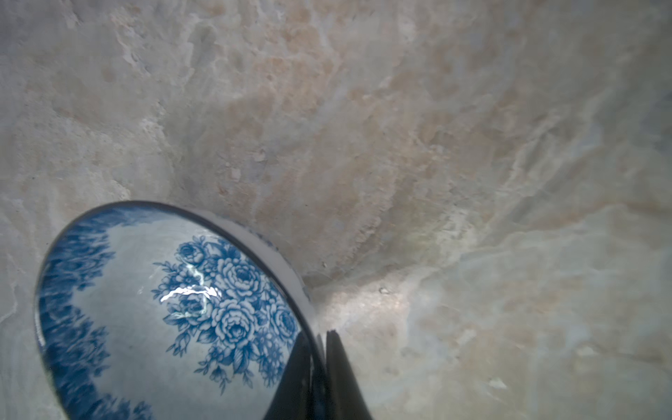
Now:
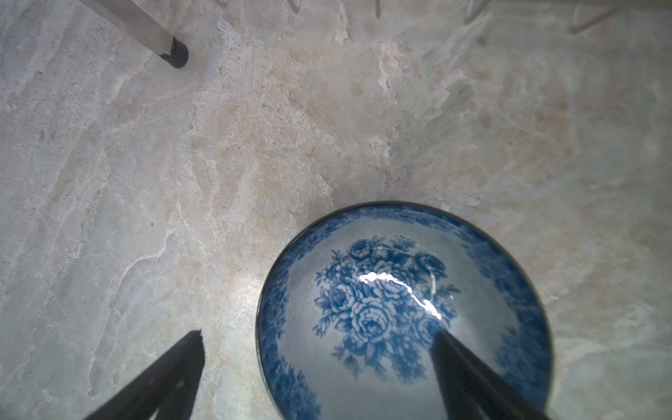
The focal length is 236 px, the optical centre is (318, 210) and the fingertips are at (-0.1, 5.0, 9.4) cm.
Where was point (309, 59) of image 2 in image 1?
[54, 58]
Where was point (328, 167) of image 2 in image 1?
[117, 169]
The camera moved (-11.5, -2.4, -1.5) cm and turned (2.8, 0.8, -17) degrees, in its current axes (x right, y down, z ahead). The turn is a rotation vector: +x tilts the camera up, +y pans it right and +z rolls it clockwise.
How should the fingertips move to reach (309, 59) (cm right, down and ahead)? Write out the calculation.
Match in image 1: (54, 58)
Lens distortion: small
With the camera's turn undone = (54, 58) rotated by (-2.8, -0.8, 17) degrees = (110, 3)
Parallax in x = 110 − 309 = -199 px
Pixels from centre = 110 − 318 = -208 px
Depth = (focal length × move right − pixels from centre × move ahead) ÷ parallax = (236 × (-11.5) − (-208) × (-1.5)) ÷ (-199) = (-2714 − 312) ÷ (-199) = -3026 ÷ (-199) = 15.2 cm
Right of the camera ≈ -0.5 cm
Down from the camera ≈ -9.1 cm
From the fingertips = (right, down, depth) − fingertips = (-0.5, -9.1, 15.2) − (-0.1, 5.0, 9.4) = (-0.4, -14.1, 5.8) cm
Between the fingers? no
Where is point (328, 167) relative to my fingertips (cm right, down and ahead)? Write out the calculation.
Match in image 1: (117, 169)
Lens distortion: small
With the camera's turn undone = (117, 169) rotated by (-2.8, -0.8, 17) degrees = (133, 123)
Parallax in x = 133 − 328 = -195 px
Pixels from centre = 133 − 318 = -185 px
Depth = (focal length × move right − pixels from centre × move ahead) ÷ parallax = (236 × (-11.5) − (-185) × (-1.5)) ÷ (-195) = (-2714 − 277.5) ÷ (-195) = -2991.5 ÷ (-195) = 15.3 cm
Right of the camera ≈ 0.7 cm
Down from the camera ≈ -2.6 cm
From the fingertips = (right, down, depth) − fingertips = (0.7, -2.6, 15.3) − (-0.1, 5.0, 9.4) = (0.8, -7.6, 5.9) cm
Between the fingers? no
